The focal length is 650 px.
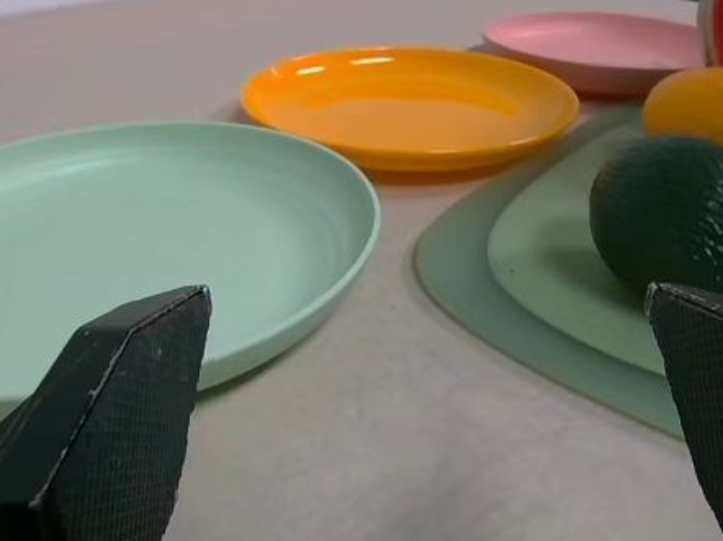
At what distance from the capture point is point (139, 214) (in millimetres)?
260

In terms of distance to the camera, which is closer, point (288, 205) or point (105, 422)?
point (105, 422)

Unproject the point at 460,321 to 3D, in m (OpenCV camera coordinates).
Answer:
(0.031, 0.016, 0.202)

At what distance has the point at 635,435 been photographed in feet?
0.53

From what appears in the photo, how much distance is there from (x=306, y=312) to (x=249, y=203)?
100 millimetres

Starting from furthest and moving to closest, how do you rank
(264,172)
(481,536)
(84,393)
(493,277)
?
(264,172), (493,277), (481,536), (84,393)

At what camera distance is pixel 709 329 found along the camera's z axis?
0.09 metres

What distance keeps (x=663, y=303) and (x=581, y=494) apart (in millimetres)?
66

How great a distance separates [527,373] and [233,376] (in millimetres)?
82

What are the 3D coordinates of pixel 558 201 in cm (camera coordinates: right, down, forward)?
(8.1, -2.8, 26.2)

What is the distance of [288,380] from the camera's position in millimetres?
179

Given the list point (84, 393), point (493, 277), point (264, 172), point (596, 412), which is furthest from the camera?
point (264, 172)

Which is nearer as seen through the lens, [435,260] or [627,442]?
[627,442]

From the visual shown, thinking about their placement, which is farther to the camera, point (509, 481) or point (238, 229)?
point (238, 229)

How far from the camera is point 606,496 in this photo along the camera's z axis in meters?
0.15

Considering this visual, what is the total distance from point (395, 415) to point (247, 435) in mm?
38

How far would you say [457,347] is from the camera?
0.19 metres

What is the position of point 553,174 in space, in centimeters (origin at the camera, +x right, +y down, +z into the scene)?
(8.7, -4.4, 28.7)

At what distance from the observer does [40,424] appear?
0.06m

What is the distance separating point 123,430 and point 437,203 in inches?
8.34

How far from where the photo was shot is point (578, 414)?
0.552 ft

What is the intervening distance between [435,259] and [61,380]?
172mm

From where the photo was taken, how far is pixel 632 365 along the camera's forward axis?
0.18 metres
